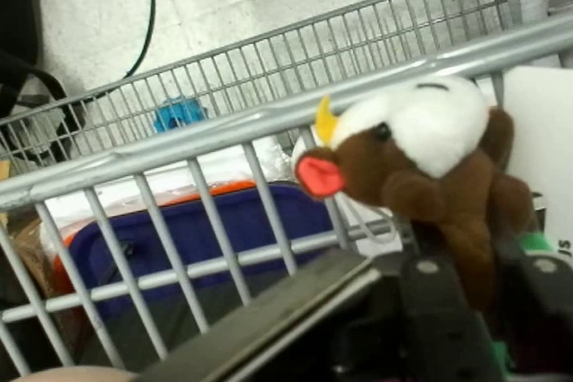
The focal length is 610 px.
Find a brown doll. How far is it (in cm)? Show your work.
Position in the image: (418, 144)
Edges: (348, 108), (525, 231)
Size in pixels = √((525 - 348)² + (231 - 108)²) = 216 px
True size ≈ 6.1 cm
Depth = focal length · true size / size in pixels = 610 · 6.1 / 216 = 17.2 cm
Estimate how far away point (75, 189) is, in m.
0.23
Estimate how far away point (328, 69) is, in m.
0.88
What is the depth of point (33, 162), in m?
1.00
